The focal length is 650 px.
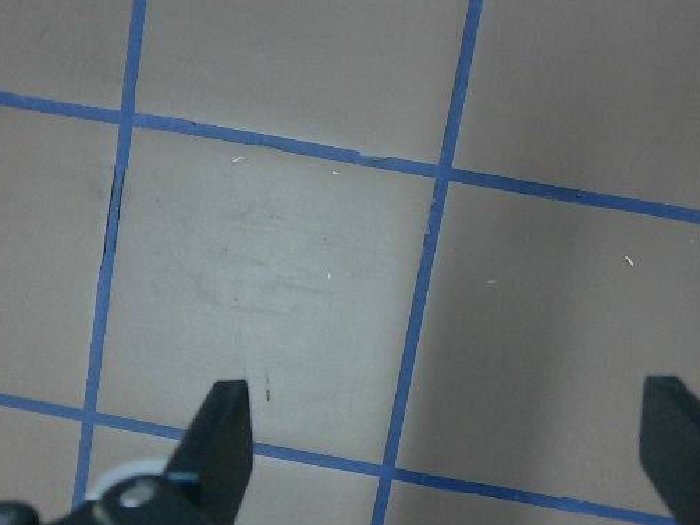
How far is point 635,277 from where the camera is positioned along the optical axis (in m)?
0.472

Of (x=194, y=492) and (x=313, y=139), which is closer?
(x=194, y=492)

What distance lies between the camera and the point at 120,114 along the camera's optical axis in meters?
0.494

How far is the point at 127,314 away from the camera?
1.703 ft

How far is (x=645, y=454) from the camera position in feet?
0.462

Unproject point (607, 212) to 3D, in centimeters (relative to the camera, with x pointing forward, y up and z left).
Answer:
(46.6, 3.7, -19.0)

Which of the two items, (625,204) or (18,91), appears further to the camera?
(18,91)

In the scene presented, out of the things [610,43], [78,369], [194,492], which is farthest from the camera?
[78,369]

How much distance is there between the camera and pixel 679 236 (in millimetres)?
464

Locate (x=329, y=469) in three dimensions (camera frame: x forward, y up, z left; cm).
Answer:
(52.3, -16.3, 1.6)

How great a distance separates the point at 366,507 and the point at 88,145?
0.352m

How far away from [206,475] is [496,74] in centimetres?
40.5

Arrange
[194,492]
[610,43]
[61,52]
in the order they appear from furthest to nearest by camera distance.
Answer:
[61,52] > [610,43] > [194,492]

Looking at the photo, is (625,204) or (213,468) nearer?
(213,468)

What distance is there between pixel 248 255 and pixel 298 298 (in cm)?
5.0

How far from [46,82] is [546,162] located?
375 mm

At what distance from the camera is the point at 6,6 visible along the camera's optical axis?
1.606ft

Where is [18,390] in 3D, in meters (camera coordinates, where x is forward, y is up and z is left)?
(0.539, -0.101, 0.261)

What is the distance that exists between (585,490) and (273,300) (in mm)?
284

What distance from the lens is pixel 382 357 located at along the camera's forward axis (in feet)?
1.651

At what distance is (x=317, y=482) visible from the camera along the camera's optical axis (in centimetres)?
52.6

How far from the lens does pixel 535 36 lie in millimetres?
452

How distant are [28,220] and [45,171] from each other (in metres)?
0.040
